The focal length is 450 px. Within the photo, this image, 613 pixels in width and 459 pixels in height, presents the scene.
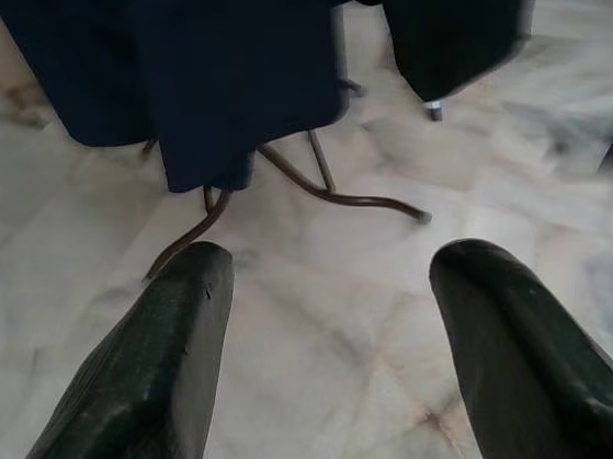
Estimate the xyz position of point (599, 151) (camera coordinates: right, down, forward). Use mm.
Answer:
(667, -177, 1023)

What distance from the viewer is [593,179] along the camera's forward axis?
3.224 feet

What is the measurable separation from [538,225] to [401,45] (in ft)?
2.403

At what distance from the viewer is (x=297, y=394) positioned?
0.795 m

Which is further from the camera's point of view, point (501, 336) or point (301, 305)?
point (301, 305)

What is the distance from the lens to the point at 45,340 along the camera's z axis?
0.908m

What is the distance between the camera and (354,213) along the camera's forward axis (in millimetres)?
1004

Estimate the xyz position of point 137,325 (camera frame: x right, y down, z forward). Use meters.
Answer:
(-0.024, 0.014, 0.064)

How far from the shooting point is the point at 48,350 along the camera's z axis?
89.4 cm

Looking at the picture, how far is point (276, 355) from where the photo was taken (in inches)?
33.07

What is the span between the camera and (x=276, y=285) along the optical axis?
3.026ft

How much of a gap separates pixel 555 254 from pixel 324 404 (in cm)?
54.3

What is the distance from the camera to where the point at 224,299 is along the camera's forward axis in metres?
0.094

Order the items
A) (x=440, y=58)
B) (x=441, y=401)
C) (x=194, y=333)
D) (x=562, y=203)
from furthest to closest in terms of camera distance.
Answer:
(x=562, y=203), (x=441, y=401), (x=440, y=58), (x=194, y=333)

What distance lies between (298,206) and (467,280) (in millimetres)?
954

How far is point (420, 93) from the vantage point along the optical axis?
0.370m

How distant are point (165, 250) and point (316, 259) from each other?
0.327m

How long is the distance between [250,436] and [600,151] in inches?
38.17

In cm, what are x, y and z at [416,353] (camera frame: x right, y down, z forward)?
(19.9, 22.6, 81.2)

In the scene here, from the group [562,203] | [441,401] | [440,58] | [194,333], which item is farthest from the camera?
[562,203]

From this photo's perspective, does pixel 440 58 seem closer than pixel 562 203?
Yes

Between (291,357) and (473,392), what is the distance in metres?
0.785

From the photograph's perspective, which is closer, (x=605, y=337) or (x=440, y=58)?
(x=440, y=58)
